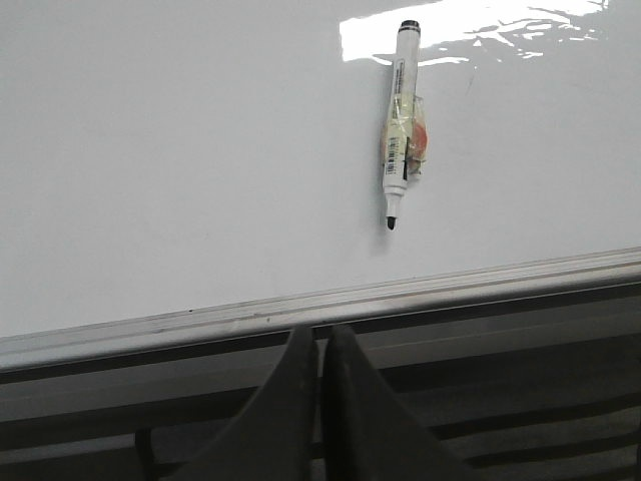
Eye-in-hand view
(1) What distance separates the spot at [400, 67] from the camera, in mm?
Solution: 327 millimetres
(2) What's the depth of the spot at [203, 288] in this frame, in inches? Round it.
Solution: 12 inches
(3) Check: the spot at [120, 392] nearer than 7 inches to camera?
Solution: Nope
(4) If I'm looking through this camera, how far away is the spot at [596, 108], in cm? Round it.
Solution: 33 centimetres
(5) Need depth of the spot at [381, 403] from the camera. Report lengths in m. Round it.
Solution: 0.08 metres
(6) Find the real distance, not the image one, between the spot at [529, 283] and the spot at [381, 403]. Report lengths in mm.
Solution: 254 millimetres
